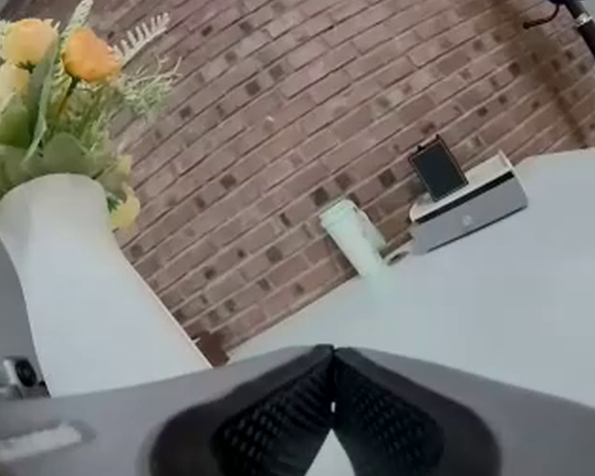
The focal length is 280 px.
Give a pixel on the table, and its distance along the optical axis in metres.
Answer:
(569,244), 0.286 metres

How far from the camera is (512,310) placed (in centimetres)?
28.4

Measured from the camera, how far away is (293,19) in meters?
0.69

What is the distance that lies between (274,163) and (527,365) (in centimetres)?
69.7

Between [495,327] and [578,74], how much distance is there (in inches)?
40.14

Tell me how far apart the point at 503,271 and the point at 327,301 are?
1.491ft

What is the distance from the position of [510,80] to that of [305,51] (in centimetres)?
63.3

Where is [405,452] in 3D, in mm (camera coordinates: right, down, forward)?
(29, 62, 69)

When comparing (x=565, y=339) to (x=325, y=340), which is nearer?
(x=565, y=339)

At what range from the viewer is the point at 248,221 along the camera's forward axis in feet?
2.60

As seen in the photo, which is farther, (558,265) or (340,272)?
(340,272)

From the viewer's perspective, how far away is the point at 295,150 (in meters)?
0.75

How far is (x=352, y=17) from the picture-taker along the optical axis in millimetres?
672

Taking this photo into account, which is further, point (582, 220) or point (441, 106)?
point (441, 106)

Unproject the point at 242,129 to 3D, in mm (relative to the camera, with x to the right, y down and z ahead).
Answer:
(-156, -298, 755)

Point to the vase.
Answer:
(87, 282)

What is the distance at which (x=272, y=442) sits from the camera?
0.254 ft

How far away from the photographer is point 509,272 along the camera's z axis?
1.127ft

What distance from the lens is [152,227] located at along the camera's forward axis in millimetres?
826
